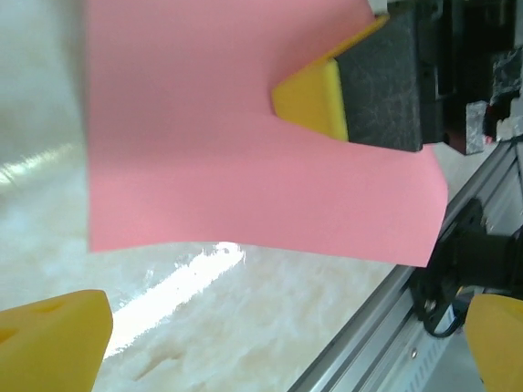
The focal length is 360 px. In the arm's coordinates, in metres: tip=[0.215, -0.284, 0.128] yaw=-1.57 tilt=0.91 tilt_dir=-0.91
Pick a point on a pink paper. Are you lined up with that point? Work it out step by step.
Pink paper: at (193, 36)
Going straight down, the gripper lands at: (118, 255)
Error right in the picture: about 0.007 m
Error up in the picture: about 0.096 m
Picture right, in the arm's axes = (cos(yaw), sin(yaw)) = (cos(-1.57), sin(-1.57)) = (0.001, -1.000)
Picture up, in the arm's axes = (-sin(yaw), cos(yaw)) = (1.000, 0.001)
Move = error right * picture right + error up * picture up = 0.007 * (0.001, -1.000) + 0.096 * (1.000, 0.001) = (0.096, -0.007) m
New position = tip + move = (0.215, -0.284) + (0.096, -0.007) = (0.311, -0.291) m
Length of the move = sqrt(0.096^2 + (-0.007)^2) = 0.096 m
Lined up (within 0.02 m)? 0.096 >= 0.02, so no
